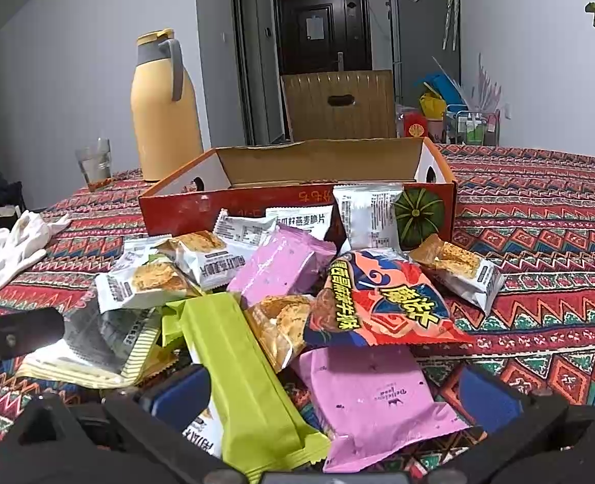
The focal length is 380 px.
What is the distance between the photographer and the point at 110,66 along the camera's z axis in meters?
2.74

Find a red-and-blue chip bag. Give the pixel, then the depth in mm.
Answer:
(377, 303), 235 mm

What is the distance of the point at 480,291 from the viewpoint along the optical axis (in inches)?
10.15

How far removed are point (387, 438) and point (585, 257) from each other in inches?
12.11

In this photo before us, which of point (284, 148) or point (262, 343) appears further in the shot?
point (284, 148)

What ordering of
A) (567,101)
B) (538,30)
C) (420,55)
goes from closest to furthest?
(567,101), (538,30), (420,55)

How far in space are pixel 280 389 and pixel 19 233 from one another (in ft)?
1.79

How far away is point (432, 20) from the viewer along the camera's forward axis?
8.535ft

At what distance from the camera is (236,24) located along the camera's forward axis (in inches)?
132.89

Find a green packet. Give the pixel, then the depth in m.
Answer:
(243, 380), 0.197 m

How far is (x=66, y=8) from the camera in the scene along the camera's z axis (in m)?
2.51

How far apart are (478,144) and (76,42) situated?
3325mm

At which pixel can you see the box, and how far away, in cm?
(182, 208), 38.4 cm

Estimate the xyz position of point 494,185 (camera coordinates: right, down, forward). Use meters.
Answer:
(0.297, -0.092, 0.522)

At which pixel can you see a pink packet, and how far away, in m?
(372, 401), 0.181 m

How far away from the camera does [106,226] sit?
543mm

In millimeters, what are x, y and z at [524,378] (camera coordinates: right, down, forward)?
(140, 83, 195)

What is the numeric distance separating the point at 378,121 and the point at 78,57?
9.725 ft

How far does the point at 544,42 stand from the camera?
1162 millimetres

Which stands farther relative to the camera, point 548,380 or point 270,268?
point 270,268

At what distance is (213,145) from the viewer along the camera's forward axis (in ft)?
9.80
